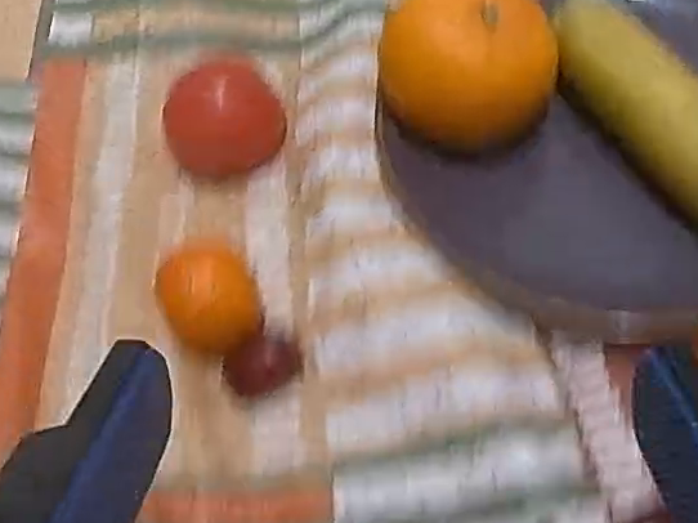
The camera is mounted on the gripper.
Question: If the arm must grab whichever item is horizontally nearer the left edge of the image, which does it take, the red tomato at pixel (220, 115) or the large round orange at pixel (470, 57)?
Answer: The red tomato

Question: To swap the large round orange at pixel (470, 57) and the red tomato at pixel (220, 115), which way should someone at the camera slide the red tomato at pixel (220, 115), right or left?
Answer: Right

Question: Which way should the gripper drift, right or left, to bump into the dark purple plate at pixel (549, 226)?
Answer: Right

